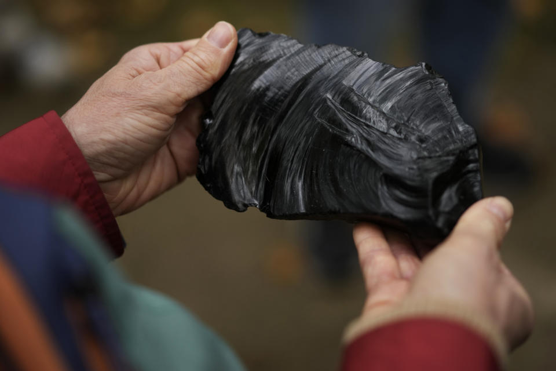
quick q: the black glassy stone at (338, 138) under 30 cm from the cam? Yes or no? No
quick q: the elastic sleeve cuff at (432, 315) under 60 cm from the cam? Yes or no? Yes
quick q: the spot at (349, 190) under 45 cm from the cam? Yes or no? No
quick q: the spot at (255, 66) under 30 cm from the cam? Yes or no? No
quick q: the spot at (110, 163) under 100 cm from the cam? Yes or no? Yes
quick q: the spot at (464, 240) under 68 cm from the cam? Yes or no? Yes
